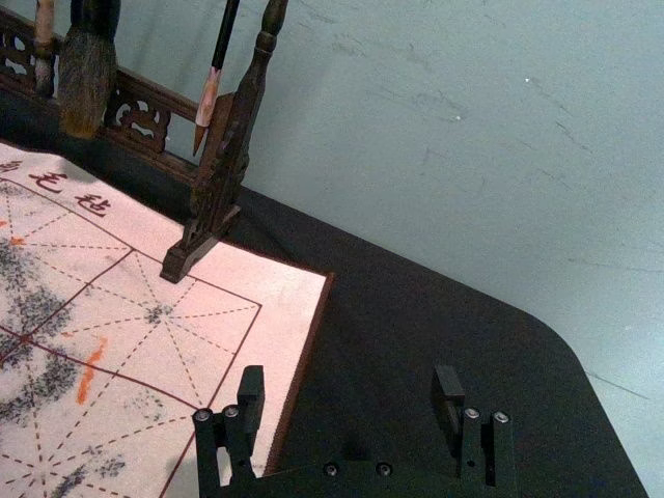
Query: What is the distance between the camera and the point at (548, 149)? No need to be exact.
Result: 15in from the camera.
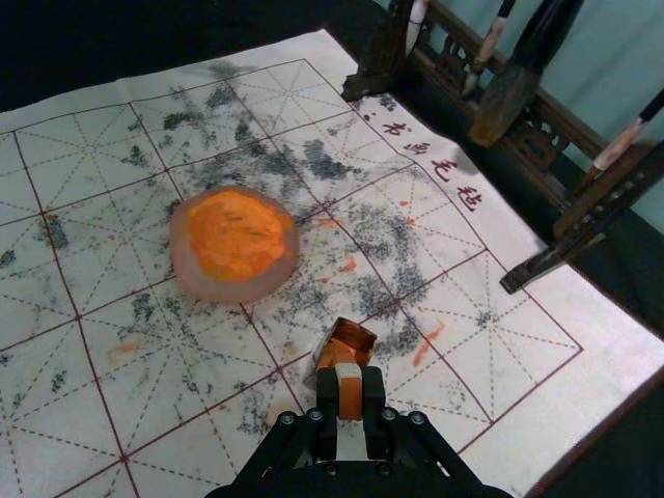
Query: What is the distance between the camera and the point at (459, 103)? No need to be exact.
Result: 14in from the camera.
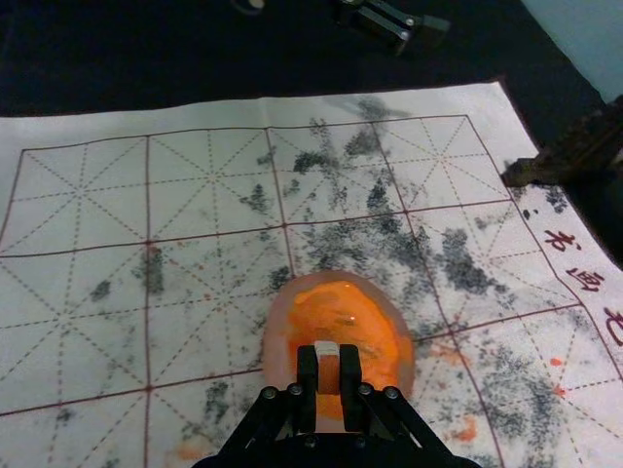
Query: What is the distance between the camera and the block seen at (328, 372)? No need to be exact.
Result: 6in from the camera.
